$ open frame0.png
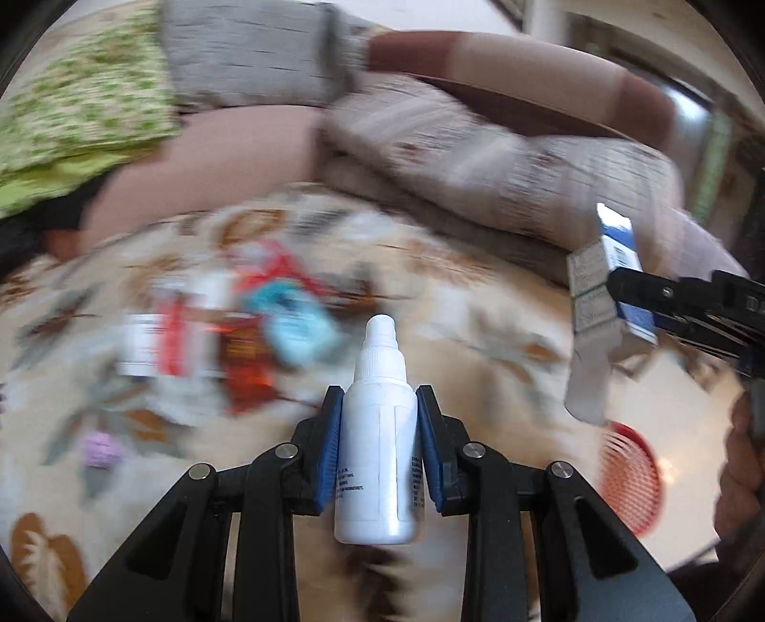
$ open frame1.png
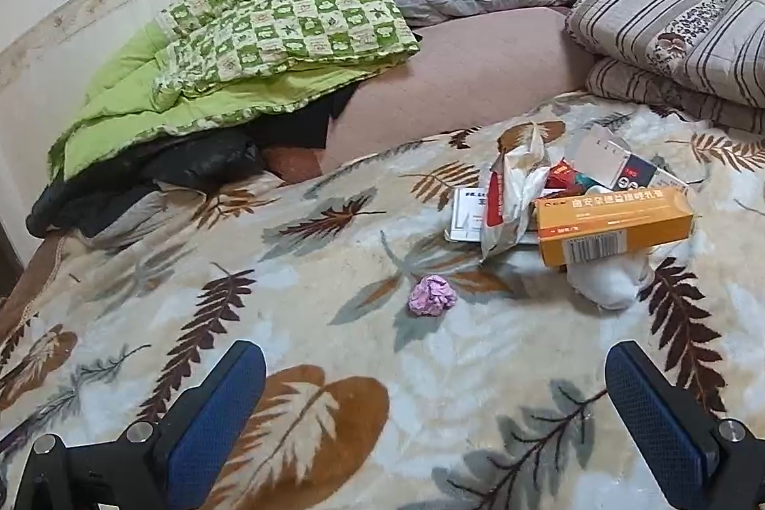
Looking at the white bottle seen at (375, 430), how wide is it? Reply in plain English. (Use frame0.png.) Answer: Somewhere near 2.6 cm.
